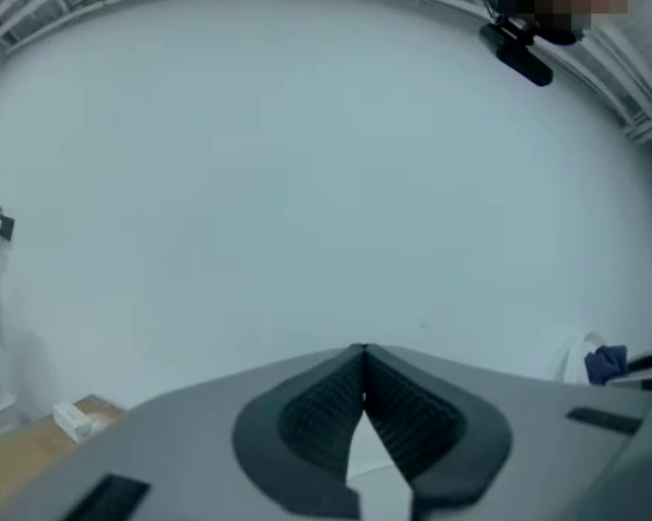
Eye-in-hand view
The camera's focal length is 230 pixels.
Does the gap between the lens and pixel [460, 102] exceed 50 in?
no

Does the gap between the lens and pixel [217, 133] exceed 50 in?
no

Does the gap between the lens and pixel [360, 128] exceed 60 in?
no

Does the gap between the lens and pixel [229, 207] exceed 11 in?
yes

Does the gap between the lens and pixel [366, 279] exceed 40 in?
no

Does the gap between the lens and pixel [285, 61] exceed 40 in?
no

